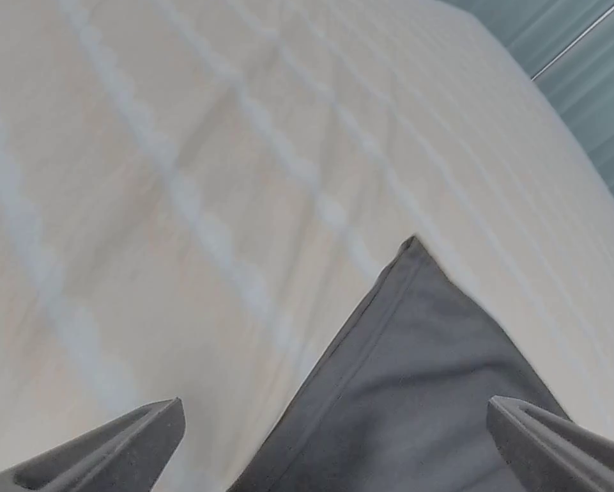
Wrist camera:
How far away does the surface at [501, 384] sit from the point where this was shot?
Approximately 20.6 centimetres
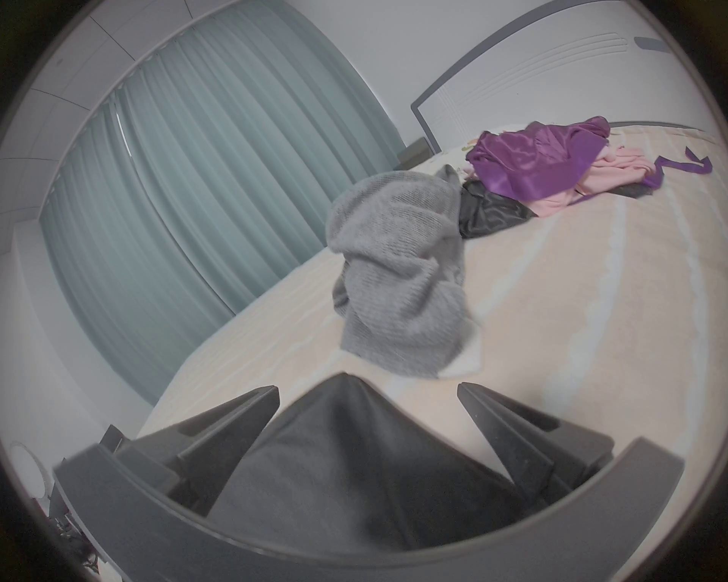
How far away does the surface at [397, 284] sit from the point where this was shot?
Approximately 11.1 centimetres
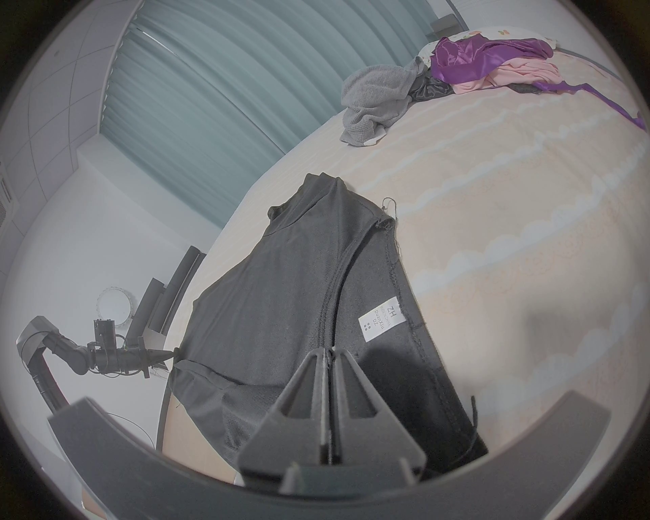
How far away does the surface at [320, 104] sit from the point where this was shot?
Approximately 108.5 centimetres
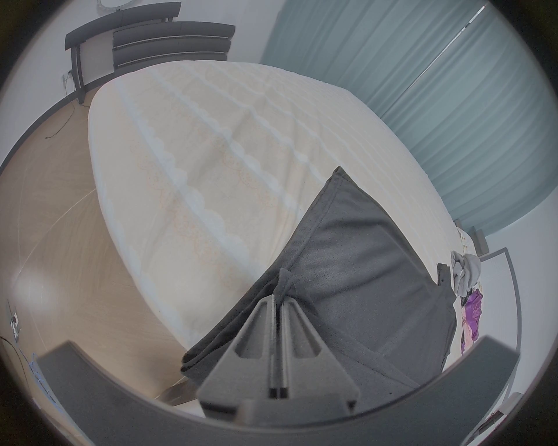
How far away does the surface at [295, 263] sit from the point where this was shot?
Approximately 13.3 centimetres
